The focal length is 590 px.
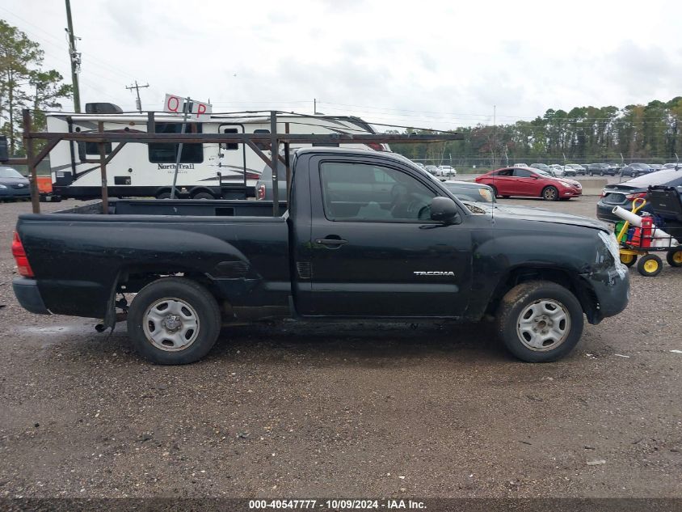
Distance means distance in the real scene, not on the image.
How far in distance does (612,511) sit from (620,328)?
11.9ft

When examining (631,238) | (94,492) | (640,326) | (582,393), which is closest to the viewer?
(94,492)

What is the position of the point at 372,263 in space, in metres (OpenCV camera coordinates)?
(0.26, 0.06, 5.03)

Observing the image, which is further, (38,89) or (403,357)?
(38,89)

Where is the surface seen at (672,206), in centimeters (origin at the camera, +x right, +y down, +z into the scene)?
(534, -79, 953)

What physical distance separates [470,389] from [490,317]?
930 mm

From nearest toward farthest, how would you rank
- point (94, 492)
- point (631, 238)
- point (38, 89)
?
1. point (94, 492)
2. point (631, 238)
3. point (38, 89)

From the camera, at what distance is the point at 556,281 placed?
17.8ft

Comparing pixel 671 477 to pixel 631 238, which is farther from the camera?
pixel 631 238

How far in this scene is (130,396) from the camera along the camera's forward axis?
4513 millimetres

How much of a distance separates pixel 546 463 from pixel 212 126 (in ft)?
51.6

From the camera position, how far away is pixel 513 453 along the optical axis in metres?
3.72

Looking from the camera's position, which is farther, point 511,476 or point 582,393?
point 582,393

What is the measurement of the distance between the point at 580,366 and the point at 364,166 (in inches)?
101

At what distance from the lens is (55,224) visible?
496 cm

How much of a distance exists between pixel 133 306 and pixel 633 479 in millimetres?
3916

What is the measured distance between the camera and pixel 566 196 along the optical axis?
24.9 meters

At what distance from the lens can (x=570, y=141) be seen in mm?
51737

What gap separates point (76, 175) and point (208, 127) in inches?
167

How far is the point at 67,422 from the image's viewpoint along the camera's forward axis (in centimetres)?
410

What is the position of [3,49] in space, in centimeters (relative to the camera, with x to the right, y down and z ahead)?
(-2307, -1409, 4051)

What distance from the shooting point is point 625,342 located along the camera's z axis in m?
5.87

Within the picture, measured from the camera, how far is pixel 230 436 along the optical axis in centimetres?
391
